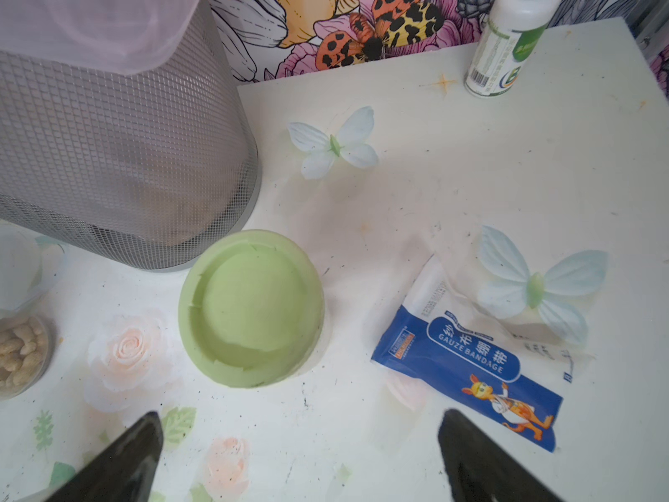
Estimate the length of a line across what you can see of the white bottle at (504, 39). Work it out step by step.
Real span ≈ 4.9 cm
Endpoints: (484, 28), (530, 54)
Span in pixels = √((530 − 484)² + (54 − 28)²) = 53 px
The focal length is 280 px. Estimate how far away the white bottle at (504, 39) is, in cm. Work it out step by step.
Depth = focal length × real span / span in pixels = 280 × 4.9 / 53 = 25.9 cm
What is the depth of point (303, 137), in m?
0.340
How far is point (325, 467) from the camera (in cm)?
23.7
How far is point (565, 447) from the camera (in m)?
0.214
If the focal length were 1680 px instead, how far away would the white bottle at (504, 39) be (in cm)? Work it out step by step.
Depth = focal length × real span / span in pixels = 1680 × 4.9 / 53 = 155.3 cm
